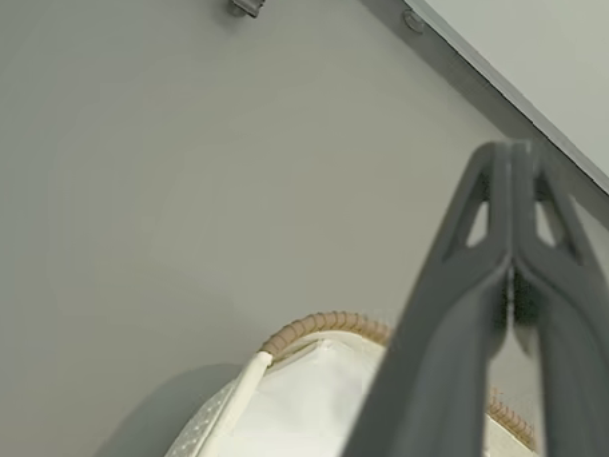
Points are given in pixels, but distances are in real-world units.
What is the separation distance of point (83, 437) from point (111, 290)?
10.0cm

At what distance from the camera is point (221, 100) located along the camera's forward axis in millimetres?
645

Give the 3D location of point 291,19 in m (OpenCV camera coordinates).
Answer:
(-0.016, -0.230, 0.724)

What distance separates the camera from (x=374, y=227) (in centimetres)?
68.0

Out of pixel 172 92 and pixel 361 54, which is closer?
pixel 172 92

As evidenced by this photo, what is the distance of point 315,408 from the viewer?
0.49 meters

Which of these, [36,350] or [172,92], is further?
[172,92]

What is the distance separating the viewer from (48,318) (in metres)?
0.52

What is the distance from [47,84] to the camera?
57.2 cm

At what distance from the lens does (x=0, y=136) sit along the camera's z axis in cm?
54.2

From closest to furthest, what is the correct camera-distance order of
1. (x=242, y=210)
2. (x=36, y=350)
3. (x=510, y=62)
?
(x=36, y=350), (x=242, y=210), (x=510, y=62)

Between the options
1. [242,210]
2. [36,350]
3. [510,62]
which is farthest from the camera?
[510,62]

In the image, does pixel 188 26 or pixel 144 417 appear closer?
pixel 144 417

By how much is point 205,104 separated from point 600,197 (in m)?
0.60

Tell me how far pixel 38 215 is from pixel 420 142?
0.40 m

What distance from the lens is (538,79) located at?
0.74 metres

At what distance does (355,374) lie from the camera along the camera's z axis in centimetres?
48.0

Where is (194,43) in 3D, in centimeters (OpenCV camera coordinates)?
(-10.4, -17.8, 65.3)

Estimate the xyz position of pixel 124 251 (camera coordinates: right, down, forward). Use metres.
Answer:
(-0.131, 0.015, 0.557)

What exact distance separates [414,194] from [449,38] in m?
0.20

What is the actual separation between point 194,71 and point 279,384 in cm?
31.8

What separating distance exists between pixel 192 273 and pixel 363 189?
7.86 inches

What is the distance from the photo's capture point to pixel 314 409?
49.2 cm
